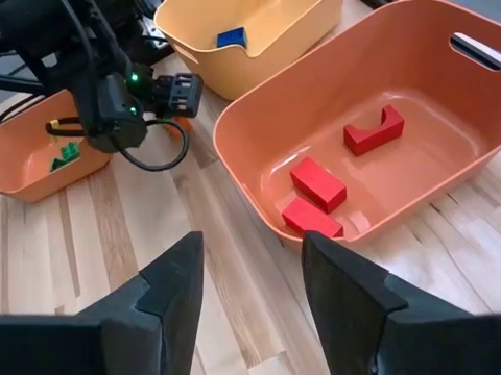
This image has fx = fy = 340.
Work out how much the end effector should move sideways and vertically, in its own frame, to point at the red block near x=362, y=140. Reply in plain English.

In the gripper's frame, pointing the fingers straight at the red block near x=362, y=140 calls for a shift of 15.9 cm to the right and 2.6 cm down.

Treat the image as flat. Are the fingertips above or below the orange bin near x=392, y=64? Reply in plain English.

The fingertips appear below the orange bin near x=392, y=64 in the image.

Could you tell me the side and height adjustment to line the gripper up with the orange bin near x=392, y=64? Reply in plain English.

20.4 cm to the right and 5.8 cm up should do it.

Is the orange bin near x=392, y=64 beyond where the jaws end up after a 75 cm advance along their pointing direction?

no

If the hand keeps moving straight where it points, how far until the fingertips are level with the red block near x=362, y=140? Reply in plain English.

Approximately 29.1 cm.

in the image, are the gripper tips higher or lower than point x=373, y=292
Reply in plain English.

In the image, the gripper tips appear higher than point x=373, y=292.

